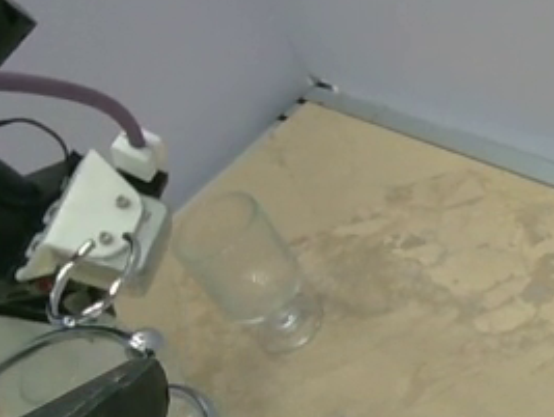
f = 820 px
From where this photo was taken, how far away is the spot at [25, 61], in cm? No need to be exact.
79 cm
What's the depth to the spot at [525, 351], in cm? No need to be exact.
51 cm
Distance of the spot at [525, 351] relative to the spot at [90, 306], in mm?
272 mm
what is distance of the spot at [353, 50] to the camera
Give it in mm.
816 mm
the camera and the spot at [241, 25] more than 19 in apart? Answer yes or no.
yes
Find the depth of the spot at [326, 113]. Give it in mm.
845 mm
